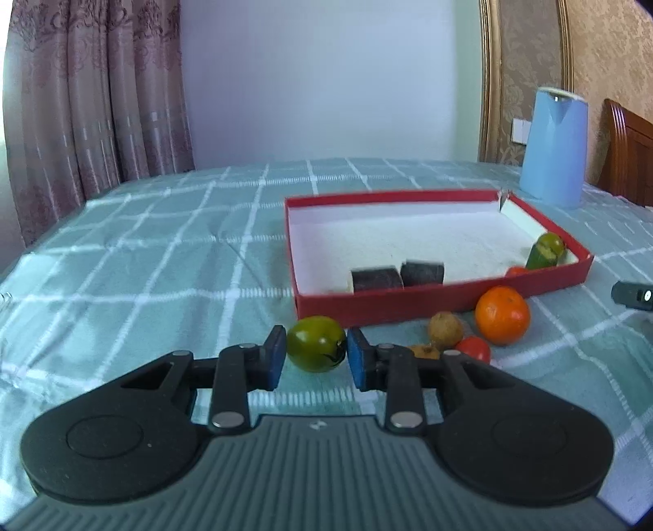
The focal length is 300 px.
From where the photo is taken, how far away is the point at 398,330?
20.3 centimetres

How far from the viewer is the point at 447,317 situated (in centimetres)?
18.2

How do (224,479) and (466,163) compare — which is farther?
(466,163)

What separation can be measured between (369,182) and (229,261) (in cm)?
30.4

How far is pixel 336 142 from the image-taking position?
111.9 cm

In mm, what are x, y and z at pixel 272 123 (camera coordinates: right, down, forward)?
(-184, -537, 1116)

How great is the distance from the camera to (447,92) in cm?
93.9

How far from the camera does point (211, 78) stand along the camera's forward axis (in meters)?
1.045

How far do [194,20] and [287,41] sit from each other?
1.458 ft

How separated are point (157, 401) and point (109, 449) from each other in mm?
21

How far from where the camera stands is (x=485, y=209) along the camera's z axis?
378 mm

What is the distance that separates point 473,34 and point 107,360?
1280 millimetres

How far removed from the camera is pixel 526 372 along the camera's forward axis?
158 millimetres

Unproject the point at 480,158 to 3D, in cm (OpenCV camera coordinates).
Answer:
(58.0, -36.1, 94.3)

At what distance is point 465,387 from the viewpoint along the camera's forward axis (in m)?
0.070

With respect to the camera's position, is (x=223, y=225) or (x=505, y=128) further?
(x=505, y=128)

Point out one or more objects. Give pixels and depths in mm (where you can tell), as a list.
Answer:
- brown fruit [444,330]: 177 mm
- red tomato [473,349]
- green tomato [316,344]: 140 mm
- small red fruit [517,270]
- red box [408,304]: 196 mm
- wooden chair [629,155]

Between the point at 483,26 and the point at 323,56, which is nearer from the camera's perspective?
the point at 483,26
